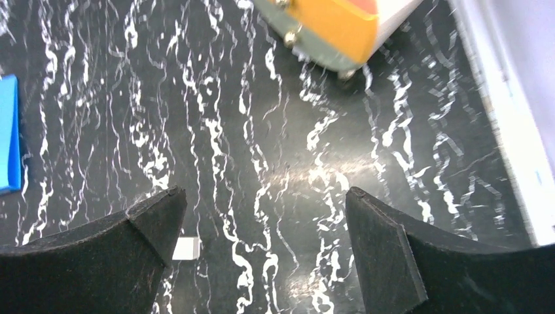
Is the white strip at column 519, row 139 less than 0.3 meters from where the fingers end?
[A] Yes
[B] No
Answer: B
